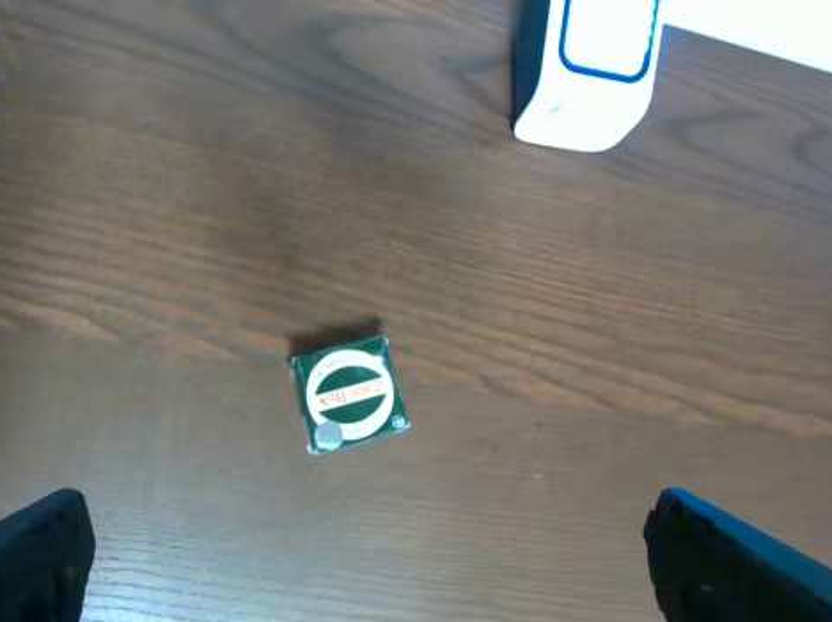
Exercise: find the lateral displacement from the fingertips to the white barcode scanner. Answer: Around 15.4 cm right.
How far is the white barcode scanner from the tool's pointing line, up or down, in the wrist camera image? Answer: 7.0 cm up.
What's the forward offset of the white barcode scanner from the fingertips along the tool axis? Answer: It's 37.4 cm.
